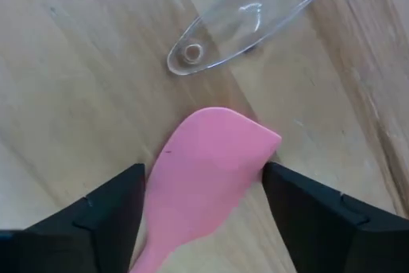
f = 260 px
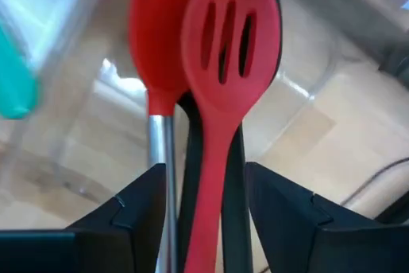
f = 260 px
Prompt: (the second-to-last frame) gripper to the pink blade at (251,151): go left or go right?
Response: Right.

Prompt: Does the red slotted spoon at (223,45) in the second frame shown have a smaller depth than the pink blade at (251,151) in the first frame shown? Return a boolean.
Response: False

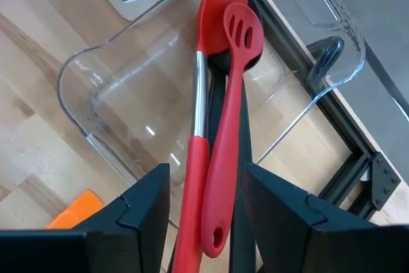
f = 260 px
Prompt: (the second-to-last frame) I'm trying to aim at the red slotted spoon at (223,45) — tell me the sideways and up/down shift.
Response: Right by 0.011 meters and up by 0.050 meters.

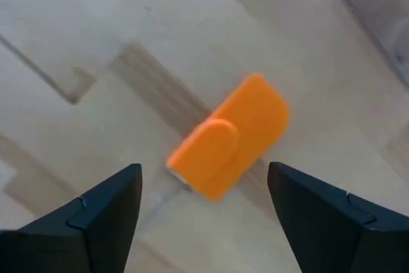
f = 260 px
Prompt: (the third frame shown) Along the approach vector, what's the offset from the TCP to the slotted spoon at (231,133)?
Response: 0.106 meters.

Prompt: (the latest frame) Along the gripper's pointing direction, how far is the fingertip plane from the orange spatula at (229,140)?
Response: 0.018 meters.

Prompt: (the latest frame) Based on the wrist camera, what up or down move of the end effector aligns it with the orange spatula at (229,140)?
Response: Up by 0.009 meters.

